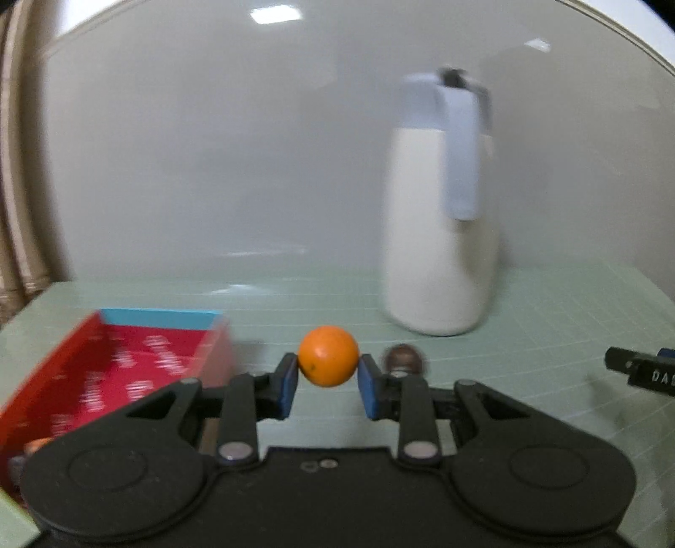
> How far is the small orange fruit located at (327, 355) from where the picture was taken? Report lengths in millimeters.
140 mm
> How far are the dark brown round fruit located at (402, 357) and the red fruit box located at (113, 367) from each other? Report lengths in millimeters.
303 mm
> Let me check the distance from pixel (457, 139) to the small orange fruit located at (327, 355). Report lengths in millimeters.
182 mm
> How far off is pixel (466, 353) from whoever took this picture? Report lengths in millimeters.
294 mm
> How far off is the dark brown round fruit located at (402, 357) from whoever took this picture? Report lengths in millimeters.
264 mm
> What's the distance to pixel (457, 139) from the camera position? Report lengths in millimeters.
202 mm
